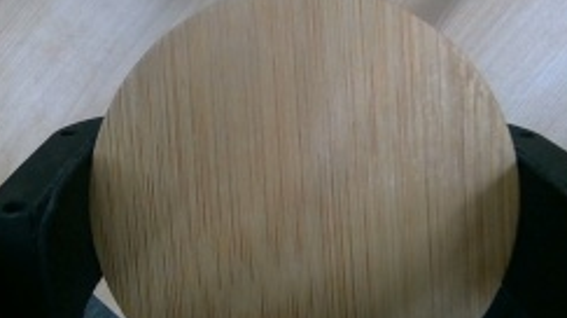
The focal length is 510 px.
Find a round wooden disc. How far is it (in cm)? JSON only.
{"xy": [304, 195], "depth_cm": 7.1}
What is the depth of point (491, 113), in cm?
6.9
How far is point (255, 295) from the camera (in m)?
0.072
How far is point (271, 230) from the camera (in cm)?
7.1
